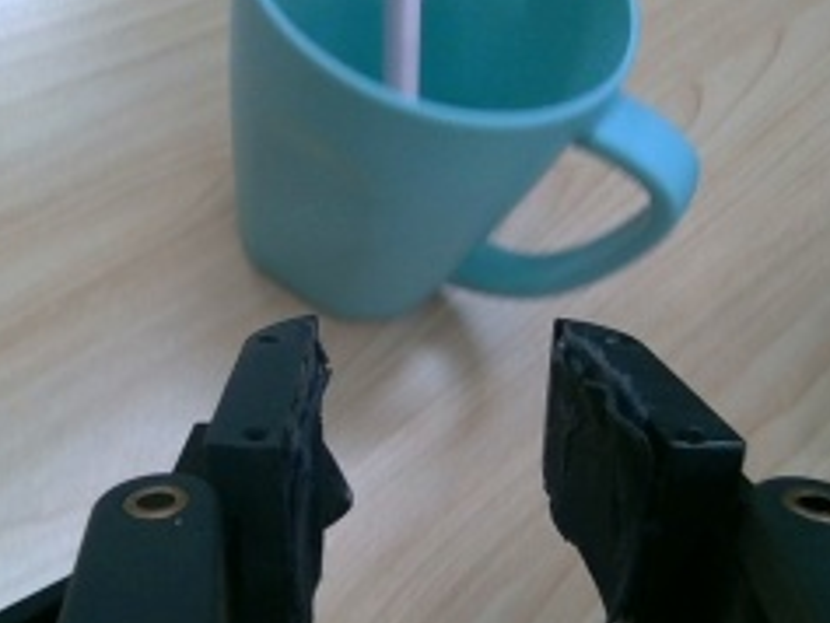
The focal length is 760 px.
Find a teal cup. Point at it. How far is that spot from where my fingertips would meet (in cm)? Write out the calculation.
Where the fingertips would meet: pixel (429, 414), depth: about 11.2 cm
Teal cup: pixel (383, 176), depth: about 15.9 cm
Forward = object depth - fingertip depth = 15.9 - 11.2 = 4.7 cm
Right of the fingertips: about -0.5 cm
Down from the fingertips: about -4.7 cm
Total distance = sqrt(forward^2 + right^2 + down^2) = sqrt(4.7^2 + (-0.5)^2 + (-4.7)^2) = 6.7 cm
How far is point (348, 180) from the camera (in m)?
0.17
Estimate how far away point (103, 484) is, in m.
0.20
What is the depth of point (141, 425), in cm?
20.4
